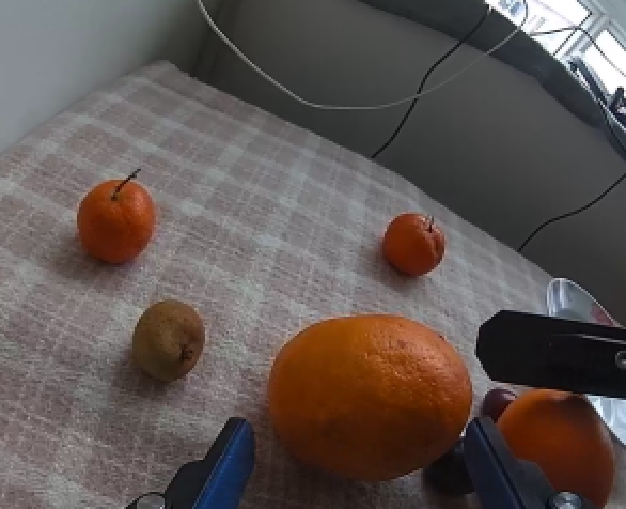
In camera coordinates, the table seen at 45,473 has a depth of 3.7 inches.
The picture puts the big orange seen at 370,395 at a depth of 4.1 inches.
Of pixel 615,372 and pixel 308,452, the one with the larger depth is pixel 308,452.
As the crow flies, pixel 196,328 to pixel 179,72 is 10.8 inches.
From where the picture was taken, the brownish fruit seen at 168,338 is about 5.0 inches away.
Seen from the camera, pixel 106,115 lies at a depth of 9.2 inches.
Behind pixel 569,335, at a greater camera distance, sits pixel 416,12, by 11.5 inches.
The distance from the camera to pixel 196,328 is 5.4 inches.
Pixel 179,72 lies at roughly 12.5 inches from the camera.
